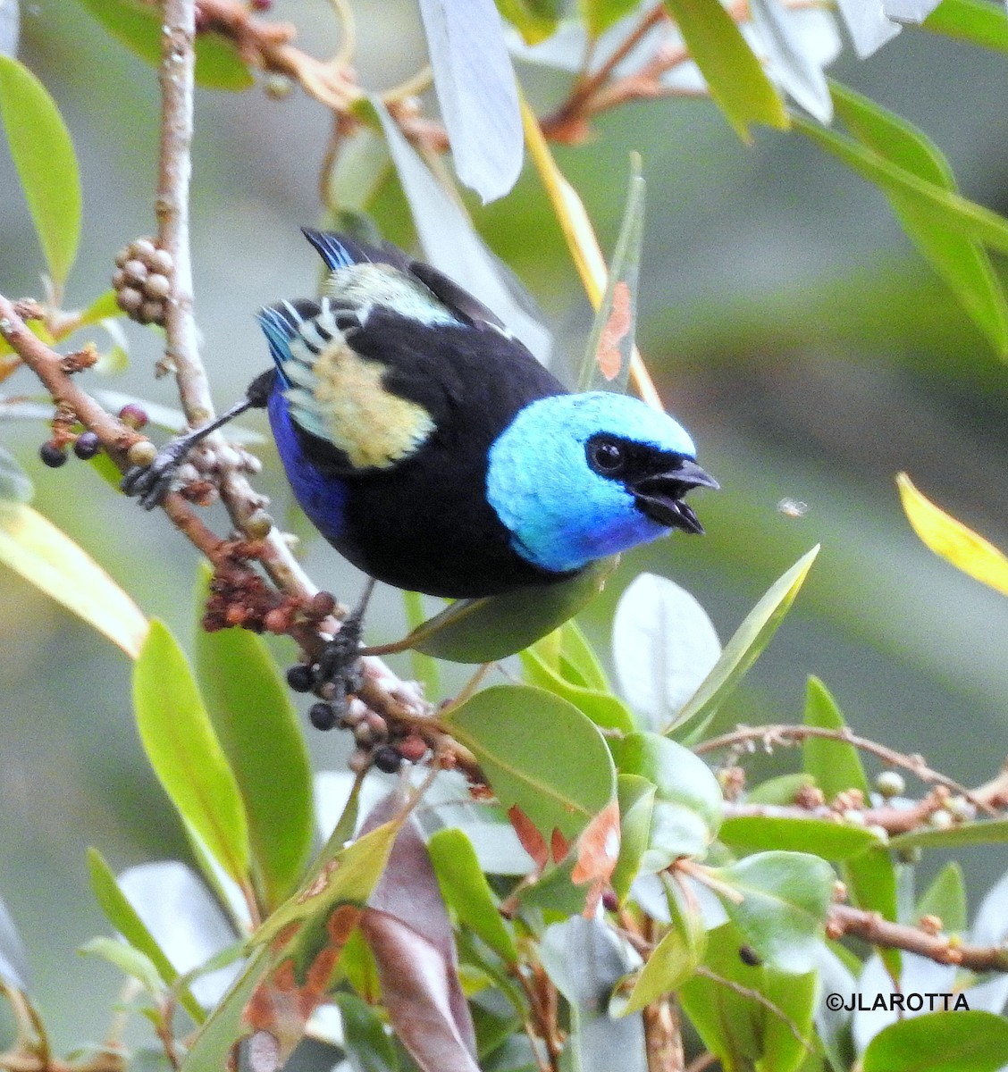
Prompt: Give your best guess for how wide the bird is. I need it in inches. Just the number.
Response: 1.9

Prompt: The bird is how far from the camera in inches? Just the number.
Response: 13.1

Prompt: Longest visible extent of the green leaf at x=259, y=755 in inches? Just the number.
Response: 2.1

